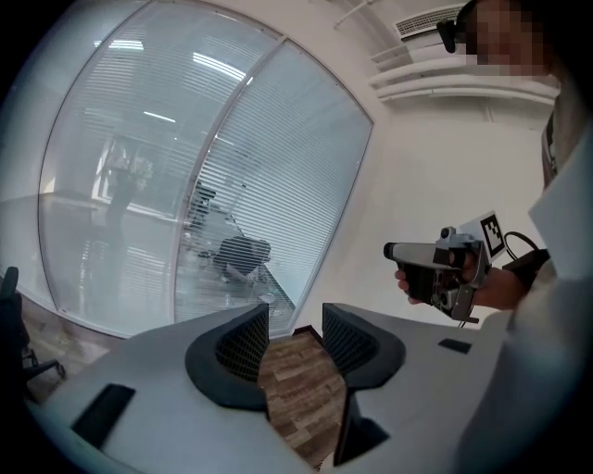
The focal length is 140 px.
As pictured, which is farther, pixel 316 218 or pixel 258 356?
pixel 316 218

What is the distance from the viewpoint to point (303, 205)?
100.5cm

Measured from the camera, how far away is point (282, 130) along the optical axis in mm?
755

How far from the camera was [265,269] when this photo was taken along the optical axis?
39.41 inches

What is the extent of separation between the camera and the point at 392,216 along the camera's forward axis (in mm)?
1172

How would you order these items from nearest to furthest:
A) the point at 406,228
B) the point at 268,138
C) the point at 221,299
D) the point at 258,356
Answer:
the point at 258,356
the point at 268,138
the point at 221,299
the point at 406,228

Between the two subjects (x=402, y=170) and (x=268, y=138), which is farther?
(x=402, y=170)

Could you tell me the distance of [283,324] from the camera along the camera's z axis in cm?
131.9

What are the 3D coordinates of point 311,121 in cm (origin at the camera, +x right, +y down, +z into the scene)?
(10.2, -81.7, 82.2)

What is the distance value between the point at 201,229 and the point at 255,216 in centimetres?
32.6

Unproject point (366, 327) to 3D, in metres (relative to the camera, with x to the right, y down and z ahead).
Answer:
(0.034, 0.045, 0.058)

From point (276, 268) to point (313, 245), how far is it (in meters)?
0.367

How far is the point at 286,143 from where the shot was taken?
79.7cm

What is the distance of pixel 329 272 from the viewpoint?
4.511 feet

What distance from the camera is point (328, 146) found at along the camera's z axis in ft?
3.128

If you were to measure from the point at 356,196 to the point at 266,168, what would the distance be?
887mm

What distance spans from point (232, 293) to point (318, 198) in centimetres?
95.6
